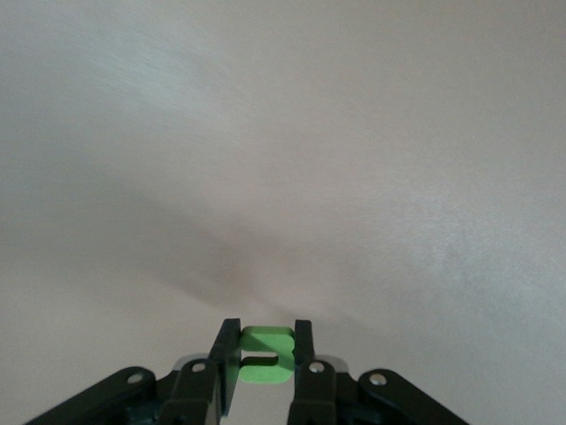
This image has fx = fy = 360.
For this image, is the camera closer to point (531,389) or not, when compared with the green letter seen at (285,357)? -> no
